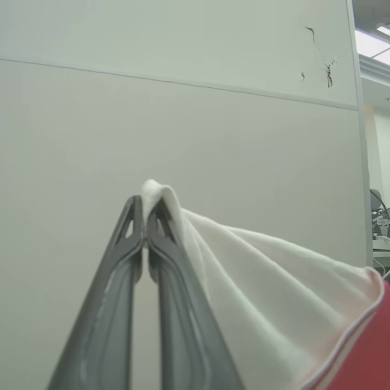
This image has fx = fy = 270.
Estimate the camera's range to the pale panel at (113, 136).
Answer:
22.2 in, roughly.
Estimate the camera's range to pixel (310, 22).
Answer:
32.1 in, roughly.
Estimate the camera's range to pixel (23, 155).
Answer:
19.1 in, roughly.
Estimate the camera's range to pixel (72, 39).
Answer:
21.3 in, roughly.
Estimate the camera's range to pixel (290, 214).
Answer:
28.7 in, roughly.
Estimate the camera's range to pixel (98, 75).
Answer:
22.1 in, roughly.
